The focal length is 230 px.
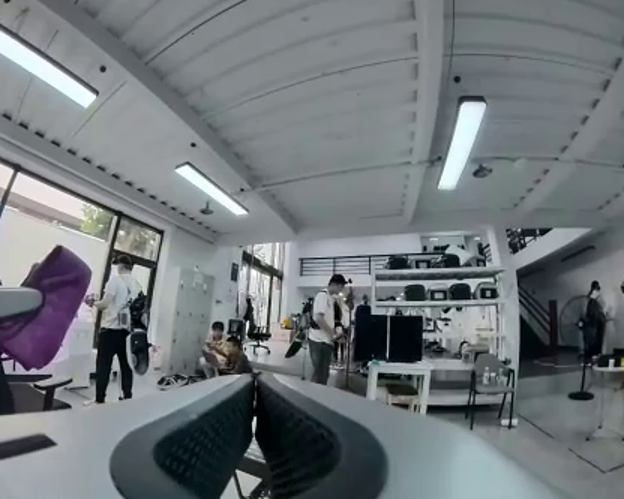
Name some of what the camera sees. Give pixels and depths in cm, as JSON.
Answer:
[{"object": "purple cloth", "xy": [57, 292], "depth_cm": 15.5}]

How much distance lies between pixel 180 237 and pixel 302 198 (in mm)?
2394

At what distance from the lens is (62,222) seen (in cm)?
204.2

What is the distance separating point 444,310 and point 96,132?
17.302 ft

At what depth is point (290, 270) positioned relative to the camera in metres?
5.559

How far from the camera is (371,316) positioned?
2.280 metres

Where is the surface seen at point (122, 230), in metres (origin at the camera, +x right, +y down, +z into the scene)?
(-3.041, -0.372, 2.889)

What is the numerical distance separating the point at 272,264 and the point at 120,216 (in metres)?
3.527

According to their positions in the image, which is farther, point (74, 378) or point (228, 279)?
point (228, 279)

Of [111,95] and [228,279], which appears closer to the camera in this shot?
[111,95]

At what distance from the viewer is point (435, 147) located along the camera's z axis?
7.506 ft

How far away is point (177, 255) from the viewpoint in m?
3.696

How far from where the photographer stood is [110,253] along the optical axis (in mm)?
2663

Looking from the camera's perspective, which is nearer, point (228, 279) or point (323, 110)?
point (323, 110)

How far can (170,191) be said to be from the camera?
2.965 metres

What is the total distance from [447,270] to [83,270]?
135.97 inches

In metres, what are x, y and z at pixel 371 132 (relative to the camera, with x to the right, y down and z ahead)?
(0.607, -1.135, 2.146)

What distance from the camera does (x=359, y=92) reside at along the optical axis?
5.583ft
